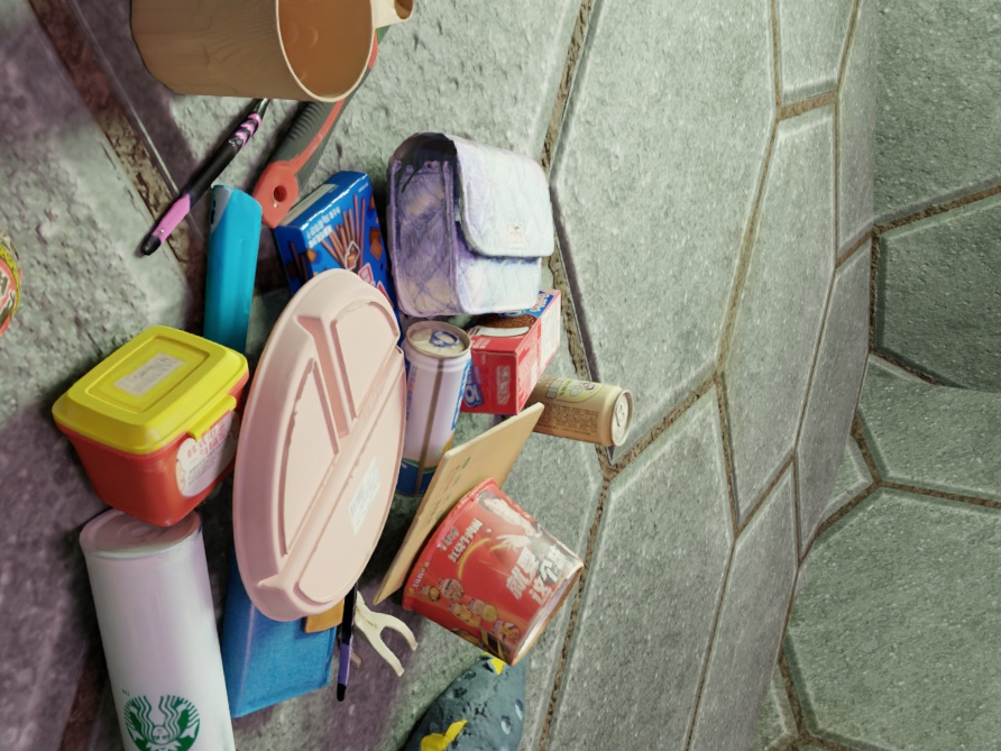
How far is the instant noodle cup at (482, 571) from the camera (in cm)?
88.3
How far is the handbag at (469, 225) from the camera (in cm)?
81.4
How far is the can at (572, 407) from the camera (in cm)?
99.9
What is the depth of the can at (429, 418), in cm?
79.2
